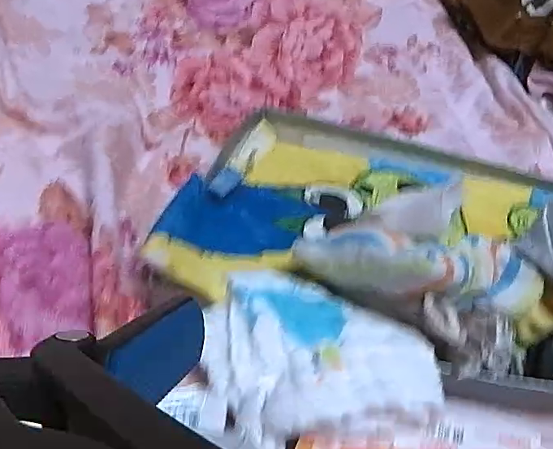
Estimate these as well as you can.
1. Is it the case that the surface at x=123, y=79 is closer to the camera than the surface at x=447, y=260? True or false?
False
2. Tell me the distance from the viewpoint to the surface at x=381, y=265. Answer in cm. Leave out the unit.
35.6
3. Which of the surface at x=181, y=321 and the surface at x=353, y=415 is the camera farther from?
surface at x=353, y=415
